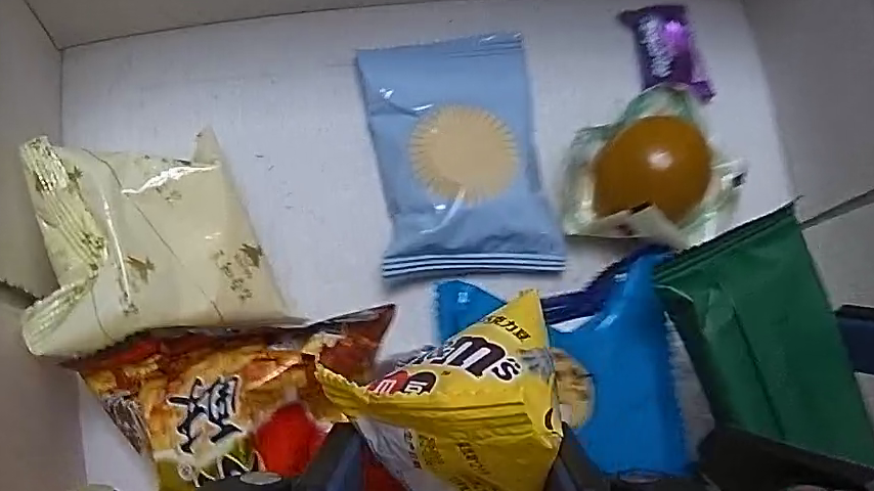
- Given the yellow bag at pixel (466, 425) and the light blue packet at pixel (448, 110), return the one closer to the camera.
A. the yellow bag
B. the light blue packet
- A
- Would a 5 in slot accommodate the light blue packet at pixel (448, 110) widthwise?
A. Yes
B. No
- A
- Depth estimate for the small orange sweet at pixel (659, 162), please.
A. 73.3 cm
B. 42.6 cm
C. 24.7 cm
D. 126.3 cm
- C
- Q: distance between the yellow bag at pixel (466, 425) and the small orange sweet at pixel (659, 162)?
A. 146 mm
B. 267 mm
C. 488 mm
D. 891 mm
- A
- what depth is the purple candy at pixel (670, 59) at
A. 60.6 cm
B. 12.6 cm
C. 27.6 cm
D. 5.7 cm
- C
